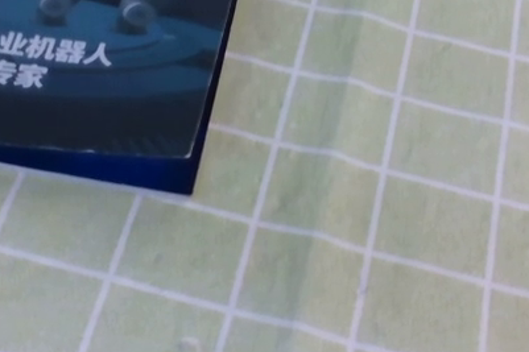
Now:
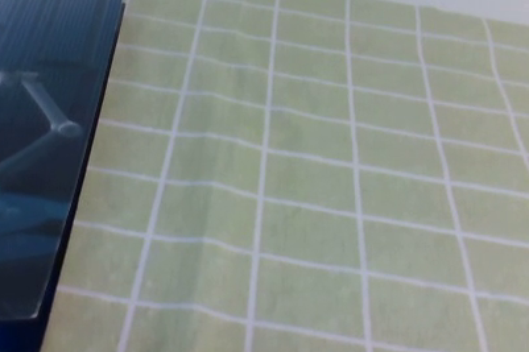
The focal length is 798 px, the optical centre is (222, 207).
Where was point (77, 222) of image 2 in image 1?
[228, 54]
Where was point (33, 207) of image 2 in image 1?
[189, 39]
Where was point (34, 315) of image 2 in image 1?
[188, 155]
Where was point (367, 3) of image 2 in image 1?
out of view
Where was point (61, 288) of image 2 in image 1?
[212, 125]
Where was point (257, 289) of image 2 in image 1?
[396, 135]
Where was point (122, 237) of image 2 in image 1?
[269, 71]
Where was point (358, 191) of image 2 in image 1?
[515, 26]
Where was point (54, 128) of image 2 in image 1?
out of view
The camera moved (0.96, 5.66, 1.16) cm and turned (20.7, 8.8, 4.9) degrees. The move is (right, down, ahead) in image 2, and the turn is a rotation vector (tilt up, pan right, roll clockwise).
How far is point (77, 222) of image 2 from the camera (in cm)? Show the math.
Match in image 1: (228, 54)
Lens distortion: small
Corrected for the turn = (228, 54) rotated by (-20.7, -8.8, -4.9) degrees = (103, 351)
Disparity in y = 351 − 222 = 129 px
Pixels from centre = 351 − 207 = 144 px
Depth = (focal length × move down − pixels from centre × move ahead) / disparity = (798 × 5.66 − 144 × 1.16) / 129 = (4516.68 − 167.04) / 129 = 4349.64 / 129 = 33.7 cm
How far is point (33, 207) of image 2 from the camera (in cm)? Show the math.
Match in image 1: (189, 39)
Lens distortion: small
Corrected for the turn = (189, 39) rotated by (-20.7, -8.8, -4.9) degrees = (62, 339)
Disparity in y = 339 − 207 = 132 px
Pixels from centre = 339 − 207 = 132 px
Depth = (focal length × move down − pixels from centre × move ahead) / disparity = (798 × 5.66 − 132 × 1.16) / 132 = (4516.68 − 153.12) / 132 = 4363.56 / 132 = 33.1 cm
